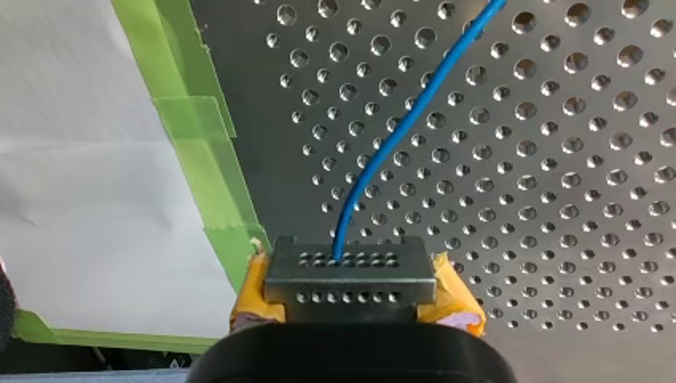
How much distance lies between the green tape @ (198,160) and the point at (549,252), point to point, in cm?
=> 21.3 centimetres
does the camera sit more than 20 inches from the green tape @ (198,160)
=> nope
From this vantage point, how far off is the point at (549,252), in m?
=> 0.276 metres
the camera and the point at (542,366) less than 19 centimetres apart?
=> nope
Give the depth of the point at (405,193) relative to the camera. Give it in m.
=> 0.271 metres
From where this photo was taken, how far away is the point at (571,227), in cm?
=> 25.8 centimetres
